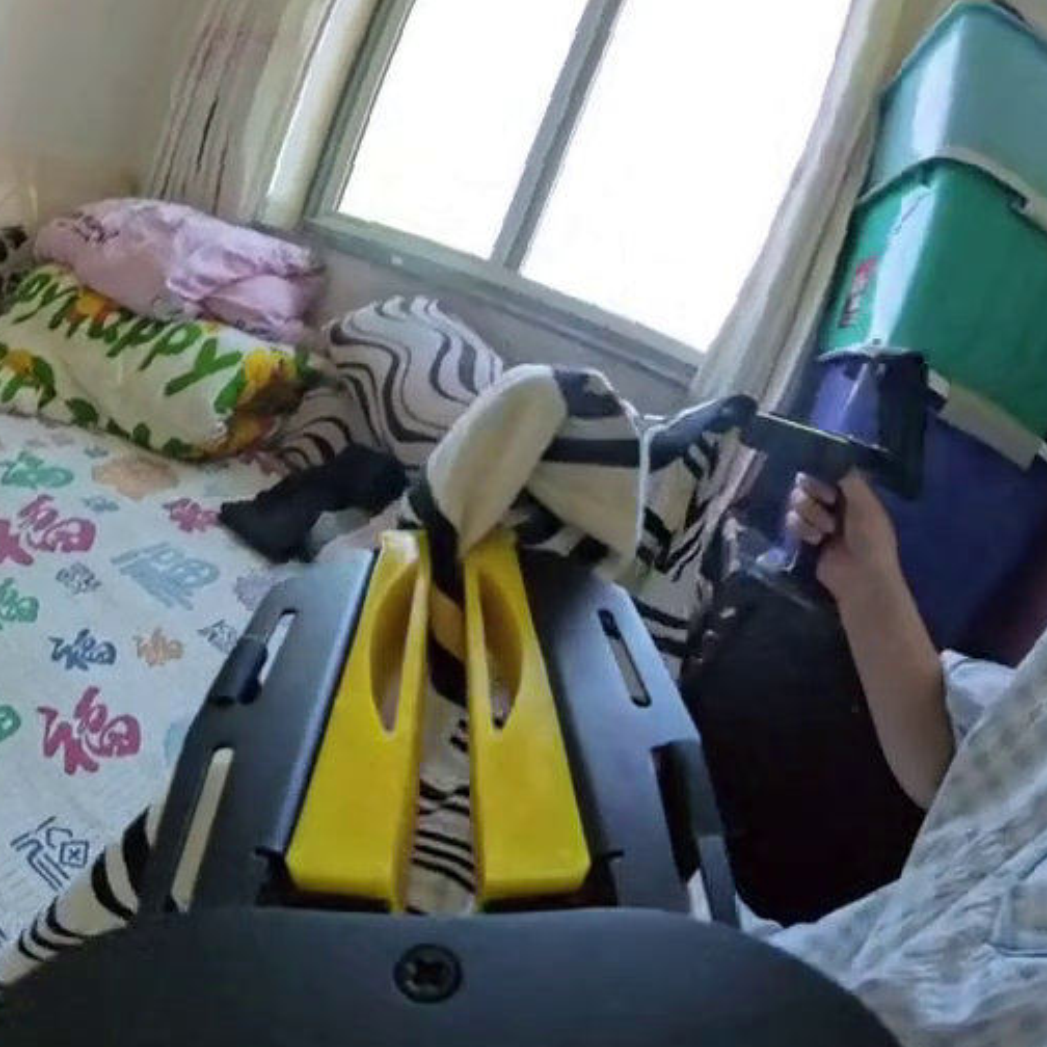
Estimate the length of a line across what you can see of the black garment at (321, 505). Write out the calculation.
True span ~ 32.2 cm
Opposite edges: (244, 542), (402, 468)
Span in pixels = sqrt((402 - 244)**2 + (542 - 468)**2) = 174 px
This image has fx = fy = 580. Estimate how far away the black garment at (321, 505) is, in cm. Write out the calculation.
Depth = focal length * true span / span in pixels = 580 * 32.2 / 174 = 107.3 cm
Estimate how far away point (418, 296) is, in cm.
148.7
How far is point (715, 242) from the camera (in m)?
1.314
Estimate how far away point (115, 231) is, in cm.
130.1
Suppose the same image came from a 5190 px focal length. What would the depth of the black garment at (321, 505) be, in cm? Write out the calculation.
Depth = focal length * true span / span in pixels = 5190 * 32.2 / 174 = 960.4 cm
